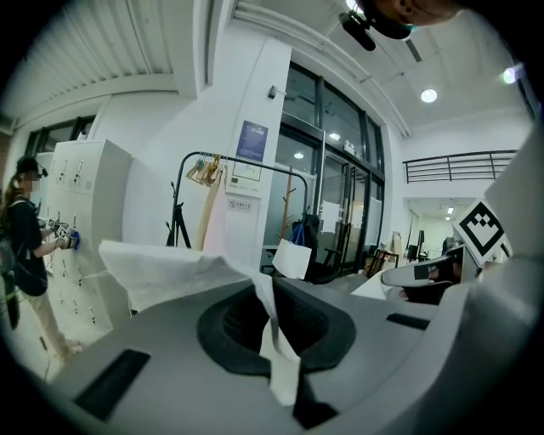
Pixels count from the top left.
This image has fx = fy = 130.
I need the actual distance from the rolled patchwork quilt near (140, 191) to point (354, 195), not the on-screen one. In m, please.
I don't see the rolled patchwork quilt anywhere in the frame.
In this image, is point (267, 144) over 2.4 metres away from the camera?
no
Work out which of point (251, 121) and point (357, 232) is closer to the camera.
The closer one is point (251, 121).
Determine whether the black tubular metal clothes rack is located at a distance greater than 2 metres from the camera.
no
